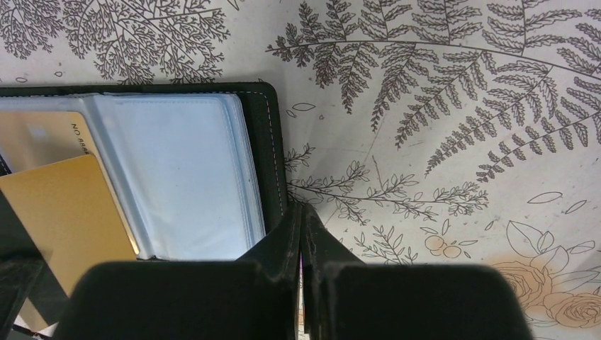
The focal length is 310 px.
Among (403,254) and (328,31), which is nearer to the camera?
(328,31)

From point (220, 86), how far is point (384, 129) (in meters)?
0.070

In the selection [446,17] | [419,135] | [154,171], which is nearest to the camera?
[446,17]

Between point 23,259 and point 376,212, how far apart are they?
164 millimetres

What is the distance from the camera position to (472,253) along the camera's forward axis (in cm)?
14.9

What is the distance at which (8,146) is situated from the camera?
0.494 feet

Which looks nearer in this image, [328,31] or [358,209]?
[328,31]

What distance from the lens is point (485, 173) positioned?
0.128 m

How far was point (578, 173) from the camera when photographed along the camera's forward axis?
0.399ft

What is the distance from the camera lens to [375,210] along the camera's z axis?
0.145 m

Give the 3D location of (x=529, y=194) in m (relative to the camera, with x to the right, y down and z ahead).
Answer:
(0.096, 0.009, 0.129)

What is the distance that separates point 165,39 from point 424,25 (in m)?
0.098

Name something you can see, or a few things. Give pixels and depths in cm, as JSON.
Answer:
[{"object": "thin orange-yellow rectangular card", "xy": [67, 213], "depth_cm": 14.4}]

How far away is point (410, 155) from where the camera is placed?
5.08 inches

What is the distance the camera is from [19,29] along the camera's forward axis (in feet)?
0.424

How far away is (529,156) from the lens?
121mm

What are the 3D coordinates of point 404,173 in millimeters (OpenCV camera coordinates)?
(44, 0, 134)

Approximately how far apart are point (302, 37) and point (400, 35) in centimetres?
3.5
